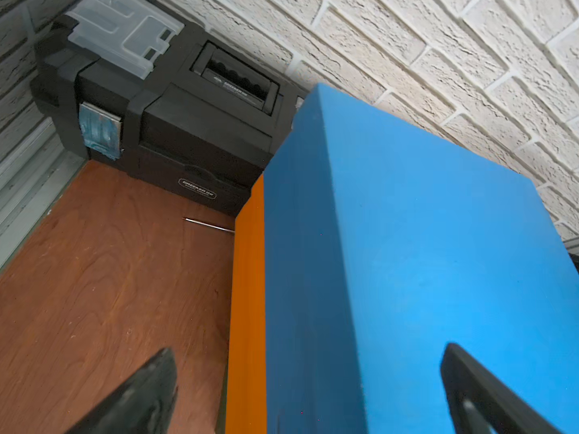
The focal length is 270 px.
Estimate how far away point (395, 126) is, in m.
0.222
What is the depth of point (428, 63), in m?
0.469
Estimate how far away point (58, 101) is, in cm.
32.3
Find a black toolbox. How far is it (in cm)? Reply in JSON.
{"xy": [198, 118], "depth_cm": 35.6}
